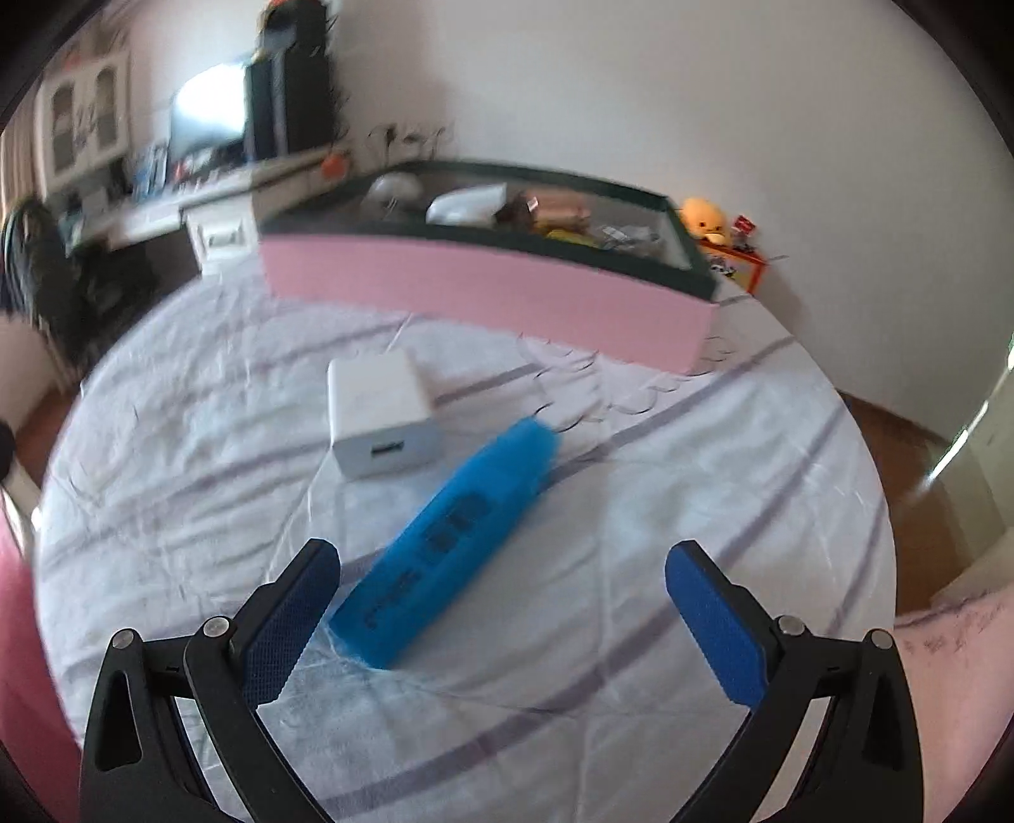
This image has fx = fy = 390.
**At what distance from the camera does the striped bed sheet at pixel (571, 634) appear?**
0.11 m.

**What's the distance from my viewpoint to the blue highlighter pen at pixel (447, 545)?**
0.11 m.

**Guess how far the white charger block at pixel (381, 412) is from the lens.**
0.14 m.

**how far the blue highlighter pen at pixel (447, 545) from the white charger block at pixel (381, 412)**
0.05 m.

